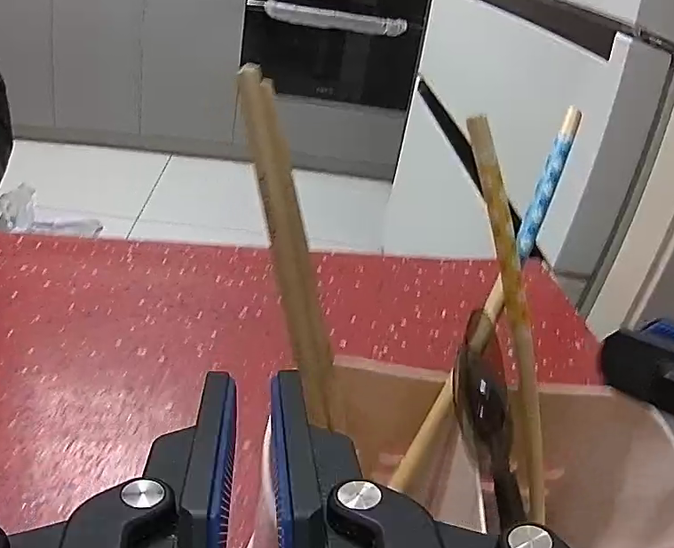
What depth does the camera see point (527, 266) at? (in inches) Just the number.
21.5

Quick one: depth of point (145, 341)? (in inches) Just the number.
14.3

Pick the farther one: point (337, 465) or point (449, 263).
point (449, 263)

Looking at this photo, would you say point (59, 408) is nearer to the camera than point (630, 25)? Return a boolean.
True

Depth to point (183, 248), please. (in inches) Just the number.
18.4

